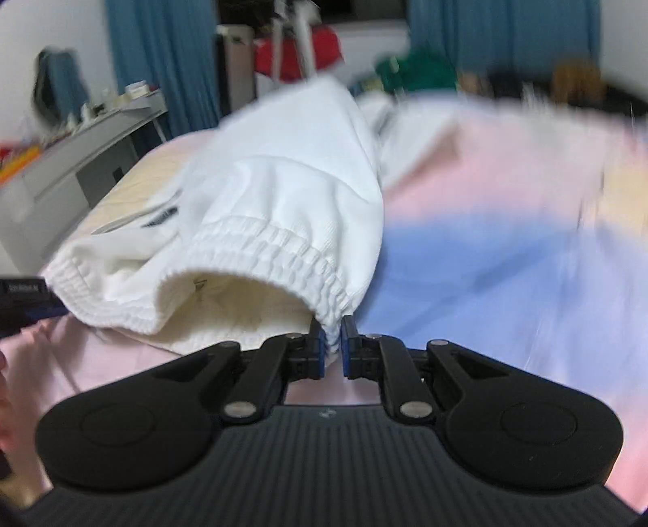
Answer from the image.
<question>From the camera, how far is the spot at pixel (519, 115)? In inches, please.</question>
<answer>21.0 in</answer>
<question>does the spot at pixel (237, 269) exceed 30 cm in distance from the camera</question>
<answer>nope</answer>
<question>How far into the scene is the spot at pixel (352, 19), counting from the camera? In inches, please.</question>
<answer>54.8 in</answer>
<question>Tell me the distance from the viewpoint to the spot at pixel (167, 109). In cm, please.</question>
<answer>160.8 cm</answer>
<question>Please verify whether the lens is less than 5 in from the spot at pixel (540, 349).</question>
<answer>nope</answer>
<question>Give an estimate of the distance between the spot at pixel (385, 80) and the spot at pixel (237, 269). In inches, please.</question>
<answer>53.4 in</answer>
